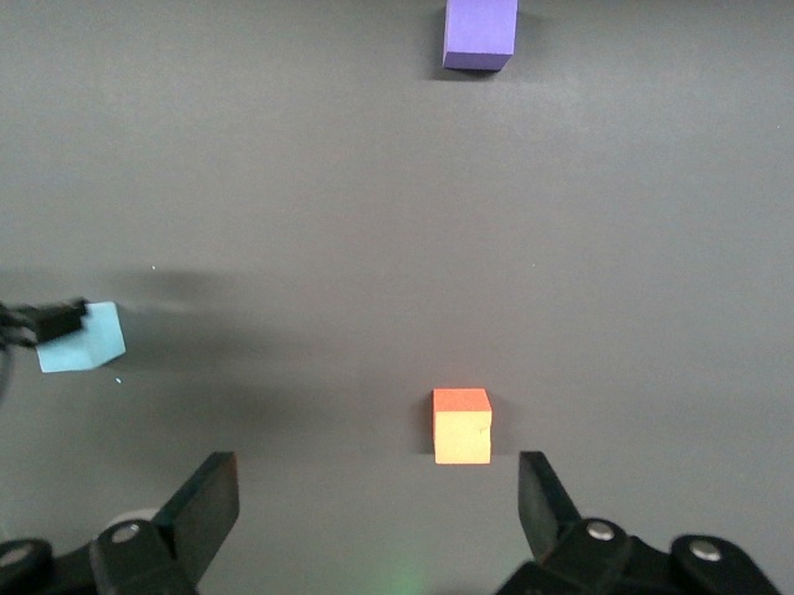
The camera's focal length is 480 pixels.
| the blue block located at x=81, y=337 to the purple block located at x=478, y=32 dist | 50.7 cm |
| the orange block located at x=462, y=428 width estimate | 6.3 cm |
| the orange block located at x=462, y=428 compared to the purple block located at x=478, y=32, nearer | the purple block |
